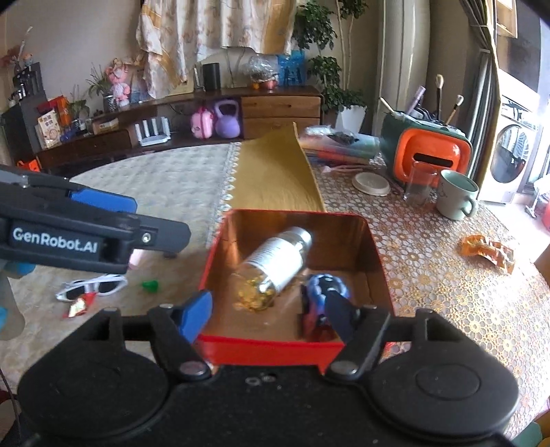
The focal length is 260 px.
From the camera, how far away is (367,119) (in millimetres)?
1610

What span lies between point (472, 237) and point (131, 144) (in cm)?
199.8

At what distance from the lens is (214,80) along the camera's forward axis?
1.587m

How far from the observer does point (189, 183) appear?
51.8cm

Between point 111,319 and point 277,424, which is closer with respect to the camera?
point 277,424

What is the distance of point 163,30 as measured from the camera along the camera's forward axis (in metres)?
1.254

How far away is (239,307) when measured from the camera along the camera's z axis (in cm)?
28.6

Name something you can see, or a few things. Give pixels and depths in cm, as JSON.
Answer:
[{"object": "metal tin", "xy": [296, 351], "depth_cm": 19.0}]

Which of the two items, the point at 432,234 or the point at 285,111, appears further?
the point at 285,111

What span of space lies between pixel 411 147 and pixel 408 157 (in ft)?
0.075

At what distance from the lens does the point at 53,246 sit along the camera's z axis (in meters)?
0.072

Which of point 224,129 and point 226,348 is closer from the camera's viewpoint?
point 226,348

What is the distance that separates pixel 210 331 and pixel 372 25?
1.928 m

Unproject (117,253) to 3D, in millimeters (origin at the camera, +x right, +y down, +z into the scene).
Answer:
(-65, 8, 95)

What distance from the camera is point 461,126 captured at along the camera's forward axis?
1068mm

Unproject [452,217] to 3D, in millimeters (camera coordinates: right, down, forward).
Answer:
(356, -34, 408)

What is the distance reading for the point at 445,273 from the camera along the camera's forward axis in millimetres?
316

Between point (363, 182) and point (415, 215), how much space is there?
13.1 cm
